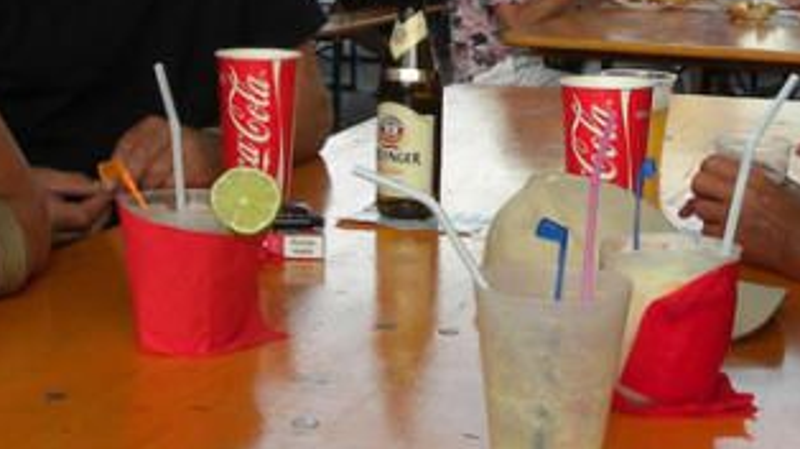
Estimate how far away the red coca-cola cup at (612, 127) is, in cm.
195.3
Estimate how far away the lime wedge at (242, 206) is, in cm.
158.2
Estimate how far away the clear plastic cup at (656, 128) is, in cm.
233.8
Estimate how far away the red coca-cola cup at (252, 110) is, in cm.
192.4
